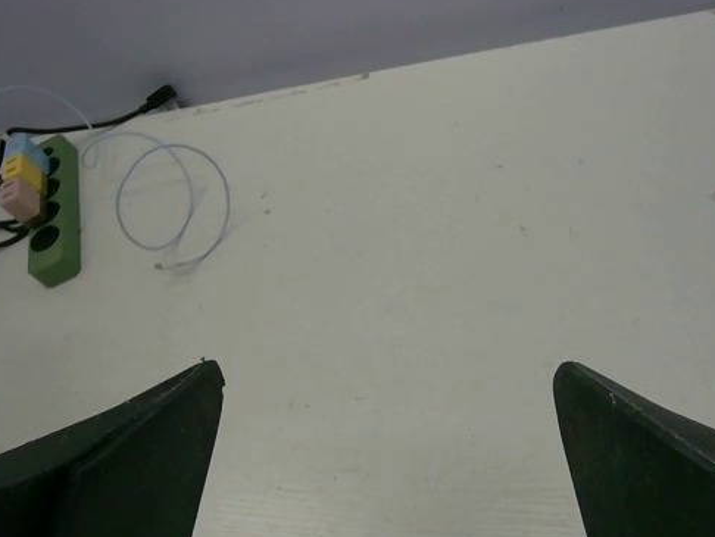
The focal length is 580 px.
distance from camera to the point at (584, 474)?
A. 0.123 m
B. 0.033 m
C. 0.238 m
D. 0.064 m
A

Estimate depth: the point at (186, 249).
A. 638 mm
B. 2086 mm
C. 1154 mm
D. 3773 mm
A

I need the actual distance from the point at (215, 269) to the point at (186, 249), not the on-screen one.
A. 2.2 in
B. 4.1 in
A

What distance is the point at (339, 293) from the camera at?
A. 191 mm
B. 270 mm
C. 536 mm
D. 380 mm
C

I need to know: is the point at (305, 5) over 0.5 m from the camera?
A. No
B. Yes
B

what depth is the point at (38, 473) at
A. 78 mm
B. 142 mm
A

